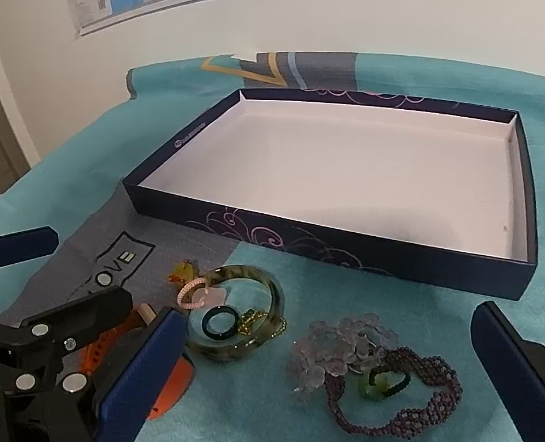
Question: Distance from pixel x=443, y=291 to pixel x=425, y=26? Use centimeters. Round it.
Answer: 30 centimeters

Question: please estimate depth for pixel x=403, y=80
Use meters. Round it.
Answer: 0.35 meters

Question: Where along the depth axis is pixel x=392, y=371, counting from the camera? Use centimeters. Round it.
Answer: 15 centimeters

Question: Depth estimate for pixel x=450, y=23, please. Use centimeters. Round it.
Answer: 30 centimeters

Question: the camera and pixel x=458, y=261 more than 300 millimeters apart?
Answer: Nope

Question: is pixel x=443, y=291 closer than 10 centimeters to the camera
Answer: Nope

